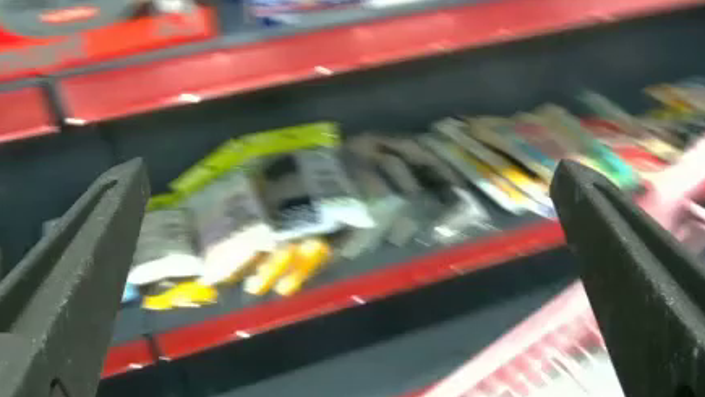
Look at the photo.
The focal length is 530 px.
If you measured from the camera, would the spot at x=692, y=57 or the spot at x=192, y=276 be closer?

Looks like the spot at x=192, y=276.

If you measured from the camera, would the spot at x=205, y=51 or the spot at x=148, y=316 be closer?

Looks like the spot at x=205, y=51.

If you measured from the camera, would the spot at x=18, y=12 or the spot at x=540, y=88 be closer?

Looks like the spot at x=18, y=12.

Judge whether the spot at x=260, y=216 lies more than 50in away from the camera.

nope

